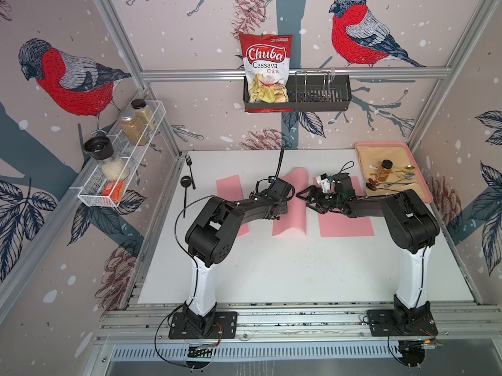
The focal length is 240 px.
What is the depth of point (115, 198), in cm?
65.8
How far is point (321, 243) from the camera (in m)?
0.922
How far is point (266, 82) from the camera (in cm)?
86.1
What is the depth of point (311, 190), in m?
0.915
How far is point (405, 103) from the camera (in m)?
1.108
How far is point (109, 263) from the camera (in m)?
0.793
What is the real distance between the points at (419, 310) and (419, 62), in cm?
87.2
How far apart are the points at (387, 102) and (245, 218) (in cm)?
88.4
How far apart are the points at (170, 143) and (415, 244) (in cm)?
111.7
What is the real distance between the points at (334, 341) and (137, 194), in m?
0.865
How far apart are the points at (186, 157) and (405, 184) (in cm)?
103.7
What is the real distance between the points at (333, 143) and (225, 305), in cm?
87.1
